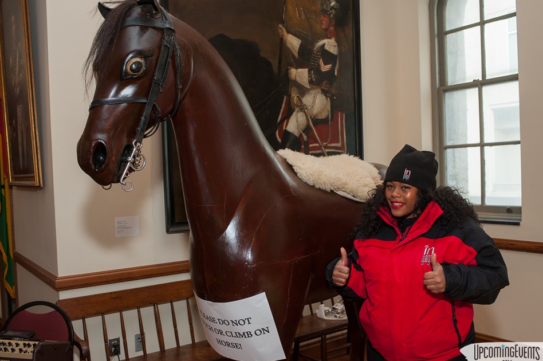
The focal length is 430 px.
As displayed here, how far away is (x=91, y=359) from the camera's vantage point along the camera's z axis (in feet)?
8.02

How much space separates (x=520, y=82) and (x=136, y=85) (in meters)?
2.82

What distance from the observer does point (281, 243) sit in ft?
5.27

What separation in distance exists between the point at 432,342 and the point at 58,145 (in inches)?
82.7

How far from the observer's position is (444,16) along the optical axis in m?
3.85

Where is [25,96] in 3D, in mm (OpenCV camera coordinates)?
(-1583, -540, 2797)

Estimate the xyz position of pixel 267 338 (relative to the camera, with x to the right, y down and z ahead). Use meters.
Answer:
(-0.02, 0.56, 1.55)

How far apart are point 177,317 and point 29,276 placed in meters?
1.16

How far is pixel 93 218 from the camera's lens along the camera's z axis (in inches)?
97.6

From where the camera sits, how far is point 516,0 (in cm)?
311

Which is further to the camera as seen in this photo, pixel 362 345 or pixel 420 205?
pixel 362 345

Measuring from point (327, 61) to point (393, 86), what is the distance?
31.7 inches

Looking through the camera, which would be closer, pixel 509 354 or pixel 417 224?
pixel 509 354

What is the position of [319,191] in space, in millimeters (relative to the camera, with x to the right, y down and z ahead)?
(202, 47, 1832)

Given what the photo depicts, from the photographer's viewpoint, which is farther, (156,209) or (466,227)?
(156,209)

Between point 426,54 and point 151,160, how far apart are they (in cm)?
262

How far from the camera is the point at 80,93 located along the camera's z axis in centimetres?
246

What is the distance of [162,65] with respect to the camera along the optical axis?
4.53ft

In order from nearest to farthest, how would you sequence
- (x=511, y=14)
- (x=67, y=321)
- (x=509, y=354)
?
1. (x=509, y=354)
2. (x=67, y=321)
3. (x=511, y=14)

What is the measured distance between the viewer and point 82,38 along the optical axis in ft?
8.07

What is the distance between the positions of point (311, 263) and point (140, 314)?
4.42 feet

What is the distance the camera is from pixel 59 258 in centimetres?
238

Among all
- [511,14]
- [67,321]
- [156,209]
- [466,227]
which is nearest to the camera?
[466,227]
